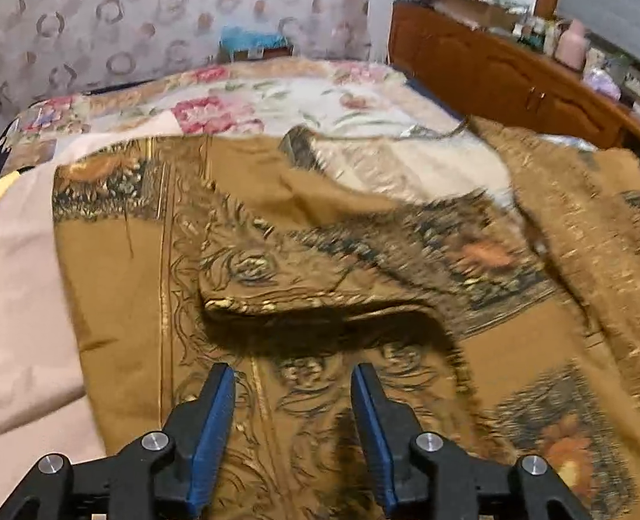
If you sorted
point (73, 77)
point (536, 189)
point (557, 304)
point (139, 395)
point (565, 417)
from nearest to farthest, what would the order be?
point (139, 395) < point (565, 417) < point (557, 304) < point (536, 189) < point (73, 77)

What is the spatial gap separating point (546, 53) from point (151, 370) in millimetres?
1942

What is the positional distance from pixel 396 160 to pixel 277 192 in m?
0.105

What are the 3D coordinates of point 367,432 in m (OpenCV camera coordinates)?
(0.013, 0.046, 0.089)

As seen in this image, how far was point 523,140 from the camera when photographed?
327 mm

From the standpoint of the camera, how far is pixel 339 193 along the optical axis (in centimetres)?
21.9

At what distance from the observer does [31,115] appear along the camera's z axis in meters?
0.823

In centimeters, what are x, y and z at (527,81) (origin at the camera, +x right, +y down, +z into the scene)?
(88.1, -75.9, 120.5)

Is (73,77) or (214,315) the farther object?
(73,77)

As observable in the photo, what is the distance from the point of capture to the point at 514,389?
143mm

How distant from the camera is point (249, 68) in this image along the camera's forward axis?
3.762 feet

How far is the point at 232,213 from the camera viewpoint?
0.632 feet

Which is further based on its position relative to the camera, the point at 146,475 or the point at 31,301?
the point at 31,301

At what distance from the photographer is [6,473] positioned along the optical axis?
0.254 feet

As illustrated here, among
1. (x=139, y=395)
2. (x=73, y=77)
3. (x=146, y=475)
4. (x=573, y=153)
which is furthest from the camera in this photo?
(x=73, y=77)

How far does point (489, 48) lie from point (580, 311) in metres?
1.645

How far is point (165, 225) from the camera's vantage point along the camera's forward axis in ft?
0.521

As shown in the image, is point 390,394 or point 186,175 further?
point 186,175

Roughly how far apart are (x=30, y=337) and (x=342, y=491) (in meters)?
0.142

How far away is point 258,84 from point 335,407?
3.677 feet

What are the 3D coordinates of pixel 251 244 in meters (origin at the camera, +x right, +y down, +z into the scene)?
(-0.033, -0.008, 0.176)

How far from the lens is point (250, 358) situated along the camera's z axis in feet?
0.460

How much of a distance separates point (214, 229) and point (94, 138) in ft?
0.419
